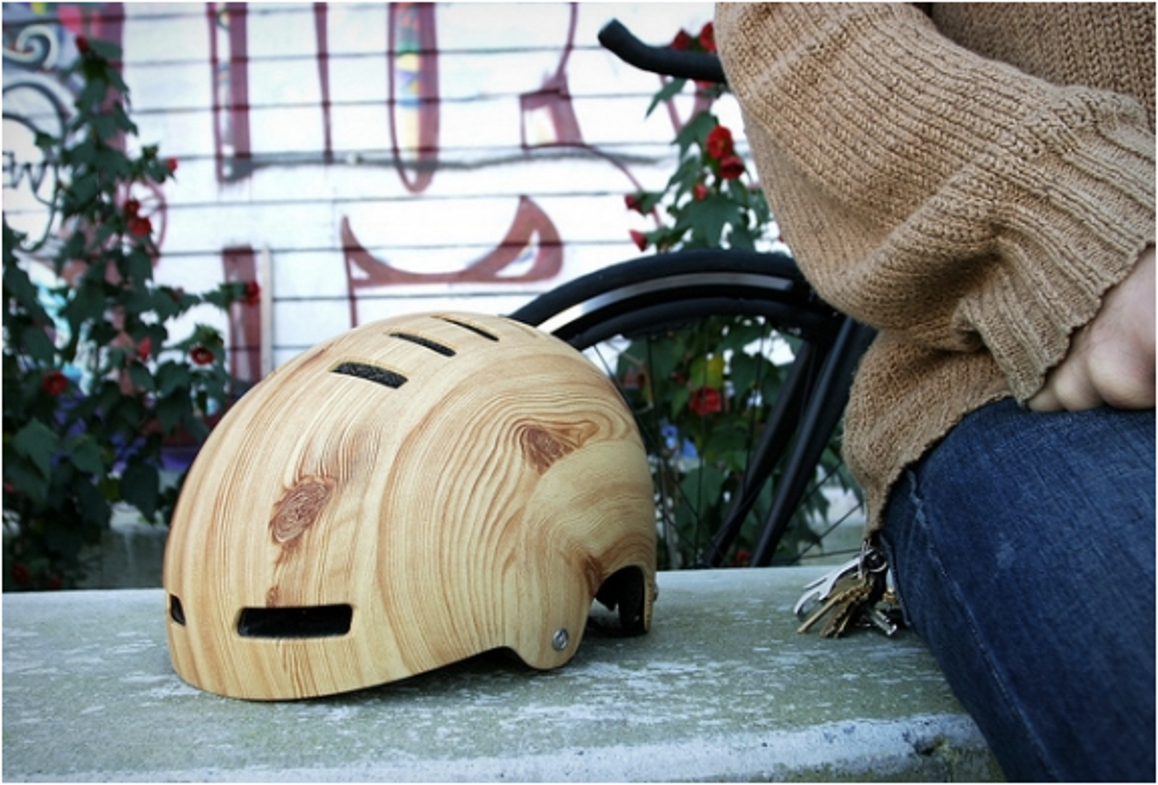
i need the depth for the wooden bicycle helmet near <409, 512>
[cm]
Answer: Looks like 95.9 cm.
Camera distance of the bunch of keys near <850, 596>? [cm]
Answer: Estimated at 107.8 cm.
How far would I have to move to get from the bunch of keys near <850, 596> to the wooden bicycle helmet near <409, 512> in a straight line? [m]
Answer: About 0.284 m, straight-line.
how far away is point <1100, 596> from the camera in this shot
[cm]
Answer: I'd say 80.9 cm.
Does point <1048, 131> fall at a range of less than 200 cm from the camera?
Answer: Yes.
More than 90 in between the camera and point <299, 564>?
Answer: No.
